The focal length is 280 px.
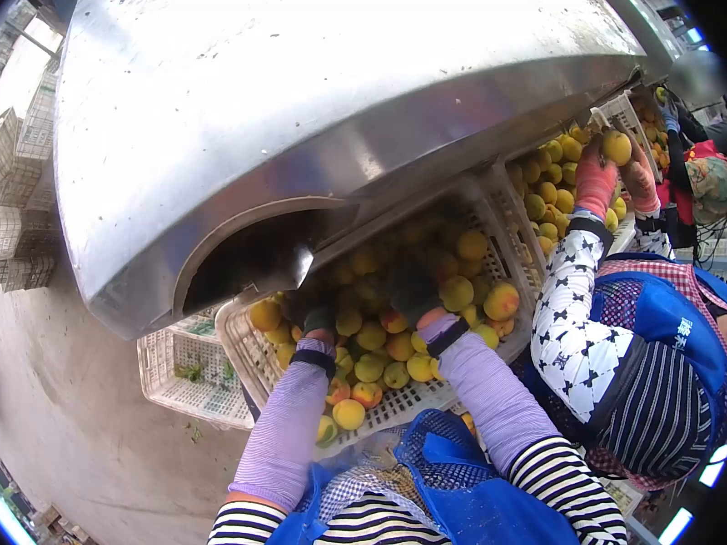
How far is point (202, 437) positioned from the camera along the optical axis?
4.608ft

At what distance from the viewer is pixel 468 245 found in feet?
1.684

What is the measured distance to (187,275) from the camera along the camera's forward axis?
0.133 meters

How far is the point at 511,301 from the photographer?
1.503 ft

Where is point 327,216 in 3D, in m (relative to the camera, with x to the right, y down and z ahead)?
(-0.043, -0.068, 0.330)

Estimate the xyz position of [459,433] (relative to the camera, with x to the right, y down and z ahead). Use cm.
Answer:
(16.8, 27.3, 39.7)

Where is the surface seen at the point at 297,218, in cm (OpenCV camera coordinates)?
(-7.8, -6.5, 32.3)

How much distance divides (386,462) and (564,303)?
1.034 ft

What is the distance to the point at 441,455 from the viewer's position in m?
0.306

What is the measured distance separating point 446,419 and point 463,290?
23.3cm

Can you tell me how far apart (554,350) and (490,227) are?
0.905ft

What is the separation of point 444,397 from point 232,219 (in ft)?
1.529

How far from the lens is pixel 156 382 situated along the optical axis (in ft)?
2.960

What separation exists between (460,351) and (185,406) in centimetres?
109.4

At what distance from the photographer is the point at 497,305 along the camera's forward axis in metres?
0.471

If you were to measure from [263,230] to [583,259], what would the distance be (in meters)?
0.427

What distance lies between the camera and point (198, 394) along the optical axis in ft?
3.236

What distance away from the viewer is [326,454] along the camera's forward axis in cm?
46.7
